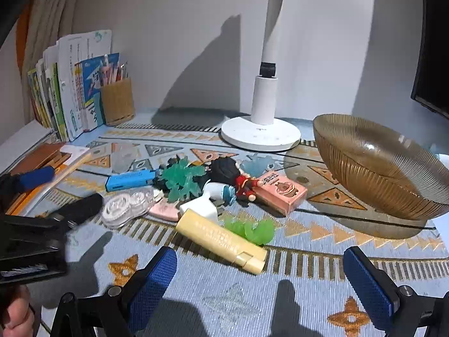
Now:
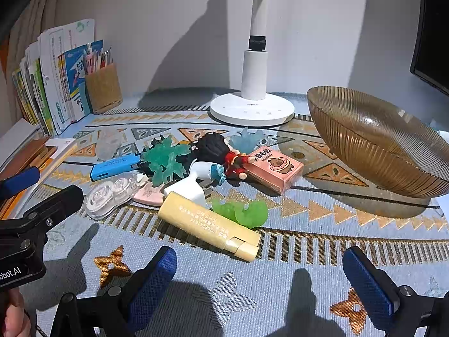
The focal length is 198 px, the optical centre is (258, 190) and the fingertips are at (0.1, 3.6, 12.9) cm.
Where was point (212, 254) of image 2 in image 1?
[222, 266]
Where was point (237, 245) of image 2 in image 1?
[246, 259]
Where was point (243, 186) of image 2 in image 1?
[252, 208]
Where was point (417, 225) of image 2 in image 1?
[412, 245]
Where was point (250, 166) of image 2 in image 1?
[259, 189]
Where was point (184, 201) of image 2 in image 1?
[200, 218]
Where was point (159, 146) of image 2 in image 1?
[176, 165]
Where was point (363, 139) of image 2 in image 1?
[361, 166]
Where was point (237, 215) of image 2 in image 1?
[247, 233]
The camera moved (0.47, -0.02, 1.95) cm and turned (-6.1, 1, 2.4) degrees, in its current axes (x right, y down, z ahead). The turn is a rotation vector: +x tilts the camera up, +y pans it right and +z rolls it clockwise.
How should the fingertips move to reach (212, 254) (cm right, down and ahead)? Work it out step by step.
Same point in image 1: (222, 266)
Lens distortion: too large to triangulate
Depth by eye ≈ 14.7 cm
Right of the camera ≈ -3.6 cm
Down from the camera ≈ 5.0 cm
From the fingertips = (right, down, depth) - fingertips = (-3.6, 5.0, 14.7) - (0.1, 3.6, 12.9) = (-3.7, 1.4, 1.8) cm
Between the fingers? maybe
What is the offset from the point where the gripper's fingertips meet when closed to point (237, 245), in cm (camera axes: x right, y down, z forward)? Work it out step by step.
Same point in image 1: (246, 259)
Lens distortion: small
Corrected for the turn = (246, 259) rotated by (6.1, -1, -2.4) degrees = (245, 237)
Parallax in x = 245 - 237 = 8 px, too small to triangulate
Depth by eye ≈ 13.9 cm
Right of the camera = (x - centre x) × depth / focal length = (237 - 258) × 13.9 / 198 = -1.5 cm
Down from the camera = (y - centre y) × depth / focal length = (245 - 190) × 13.9 / 198 = 3.9 cm
From the fingertips = (right, down, depth) - fingertips = (-1.5, 3.9, 13.9) - (0.1, 3.6, 12.9) = (-1.6, 0.3, 1.0) cm
Between the fingers? maybe
